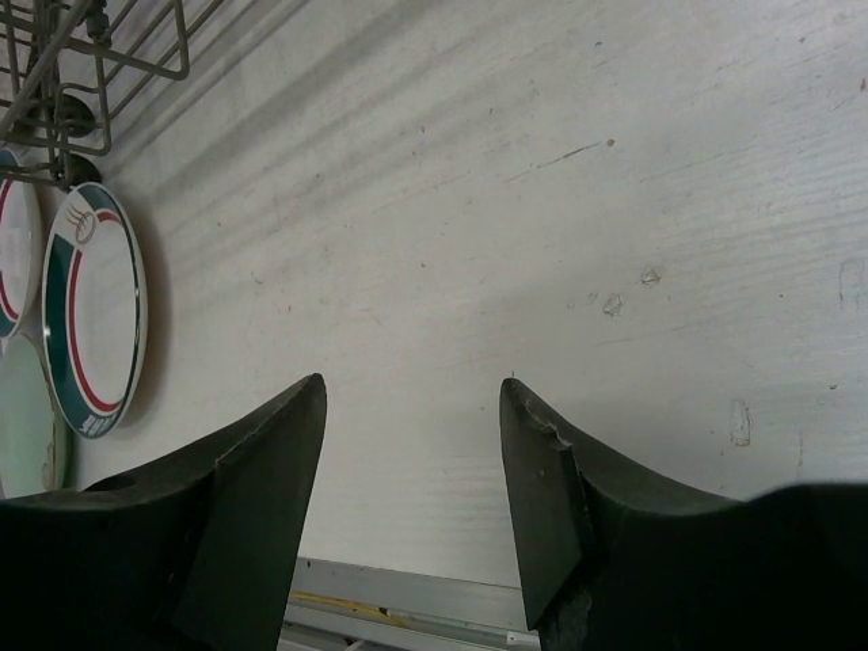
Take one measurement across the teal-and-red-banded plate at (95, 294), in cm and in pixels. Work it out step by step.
Actual size ≈ 19.4 cm
Edge pixels: (94, 183), (94, 437)
Size in the image = 437 - 183 = 254 px
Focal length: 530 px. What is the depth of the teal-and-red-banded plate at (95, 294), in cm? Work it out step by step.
Distance = focal length × actual size / size in the image = 530 × 19.4 / 254 = 40.5 cm
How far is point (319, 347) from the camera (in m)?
0.274
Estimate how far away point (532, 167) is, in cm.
19.7
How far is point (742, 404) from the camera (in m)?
0.155
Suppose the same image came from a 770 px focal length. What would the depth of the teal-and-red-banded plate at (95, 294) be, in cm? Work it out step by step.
Distance = focal length × actual size / size in the image = 770 × 19.4 / 254 = 58.8 cm
